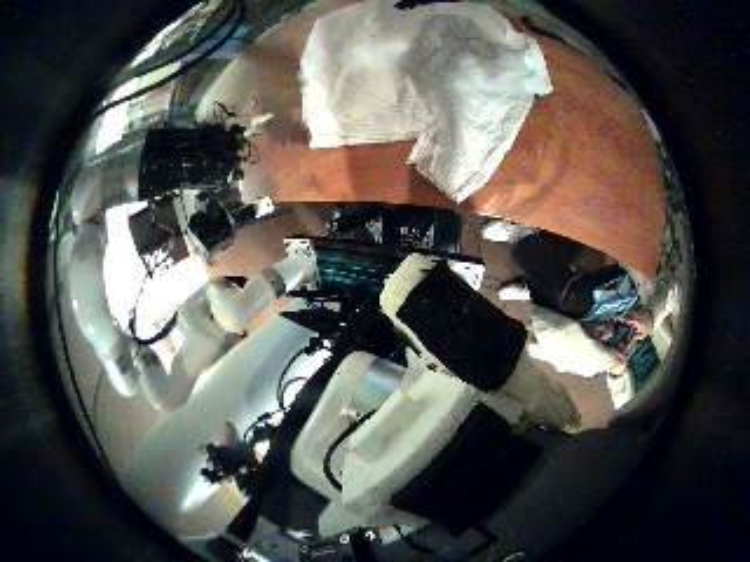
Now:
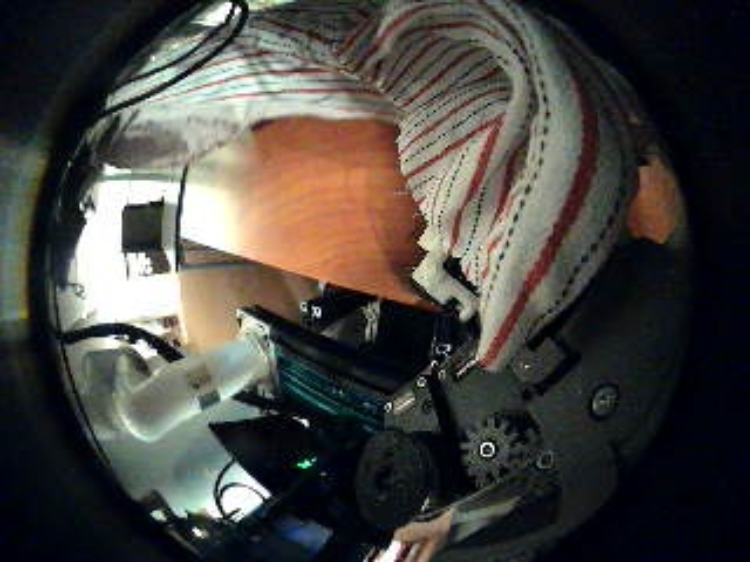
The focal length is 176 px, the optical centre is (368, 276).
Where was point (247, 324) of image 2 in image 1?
[293, 244]
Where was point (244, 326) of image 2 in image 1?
[292, 246]
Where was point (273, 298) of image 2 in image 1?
hidden
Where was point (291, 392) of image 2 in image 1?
[327, 280]
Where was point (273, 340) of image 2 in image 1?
[313, 248]
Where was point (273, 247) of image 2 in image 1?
[310, 191]
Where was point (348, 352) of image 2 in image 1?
[357, 242]
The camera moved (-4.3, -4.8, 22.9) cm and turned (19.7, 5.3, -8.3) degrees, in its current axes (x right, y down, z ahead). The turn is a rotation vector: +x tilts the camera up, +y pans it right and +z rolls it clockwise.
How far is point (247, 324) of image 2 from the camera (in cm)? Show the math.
In image 1: (293, 244)
Lens distortion: too large to triangulate
Estimated depth ≈ 31.3 cm
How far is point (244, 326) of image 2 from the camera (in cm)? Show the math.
In image 1: (292, 246)
Lens distortion: too large to triangulate
Estimated depth ≈ 31.8 cm
